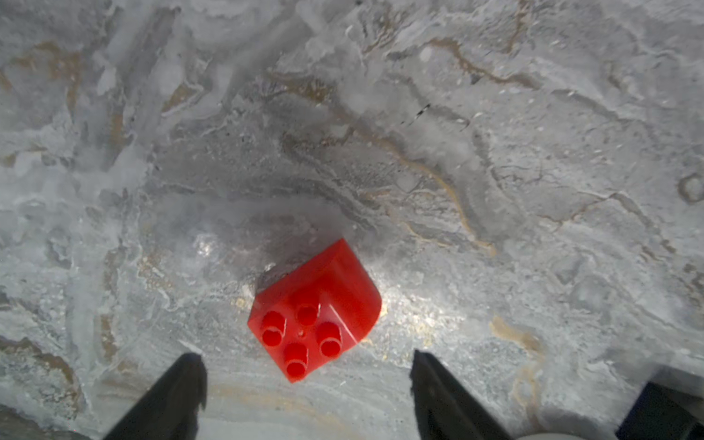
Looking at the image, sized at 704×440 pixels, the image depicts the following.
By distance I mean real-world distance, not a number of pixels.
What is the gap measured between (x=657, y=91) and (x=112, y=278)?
23.8 centimetres

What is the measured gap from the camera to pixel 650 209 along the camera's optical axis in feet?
0.495

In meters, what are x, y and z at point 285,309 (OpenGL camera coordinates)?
(-0.027, -0.032, -0.122)

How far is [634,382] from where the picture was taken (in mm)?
177

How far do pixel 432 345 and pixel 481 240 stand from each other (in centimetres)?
5.2

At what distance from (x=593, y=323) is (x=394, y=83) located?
138 mm

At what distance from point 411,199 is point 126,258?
128mm

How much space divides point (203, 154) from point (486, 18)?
0.120 metres

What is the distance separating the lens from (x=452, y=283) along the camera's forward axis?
0.151m

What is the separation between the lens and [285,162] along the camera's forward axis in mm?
127

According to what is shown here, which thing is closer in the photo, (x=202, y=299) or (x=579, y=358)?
(x=202, y=299)

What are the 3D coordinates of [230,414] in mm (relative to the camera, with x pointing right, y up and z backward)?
(-62, -92, -159)

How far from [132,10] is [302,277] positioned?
11.6 centimetres

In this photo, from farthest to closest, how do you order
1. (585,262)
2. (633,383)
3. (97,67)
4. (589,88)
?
(633,383) > (585,262) > (589,88) > (97,67)

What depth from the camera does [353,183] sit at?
13.2 centimetres

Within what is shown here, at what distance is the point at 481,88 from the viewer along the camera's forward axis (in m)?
0.127

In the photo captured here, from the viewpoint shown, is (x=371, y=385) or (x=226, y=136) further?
(x=371, y=385)

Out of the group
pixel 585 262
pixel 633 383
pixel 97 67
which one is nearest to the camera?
pixel 97 67

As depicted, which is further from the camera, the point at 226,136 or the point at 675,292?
the point at 675,292

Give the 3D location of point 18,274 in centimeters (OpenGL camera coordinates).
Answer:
(-15.2, -2.4, -12.5)

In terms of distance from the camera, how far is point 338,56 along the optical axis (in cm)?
11.7

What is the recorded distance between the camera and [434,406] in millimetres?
93

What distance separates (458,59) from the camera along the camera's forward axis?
4.85 inches
